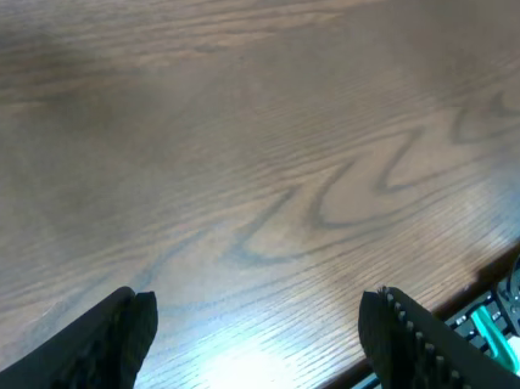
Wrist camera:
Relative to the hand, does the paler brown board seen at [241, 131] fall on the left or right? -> Left.
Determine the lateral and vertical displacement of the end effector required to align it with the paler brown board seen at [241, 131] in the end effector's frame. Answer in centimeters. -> Left 2 centimeters; down 9 centimeters.
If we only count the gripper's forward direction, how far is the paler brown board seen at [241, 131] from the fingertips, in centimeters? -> 35 centimeters.
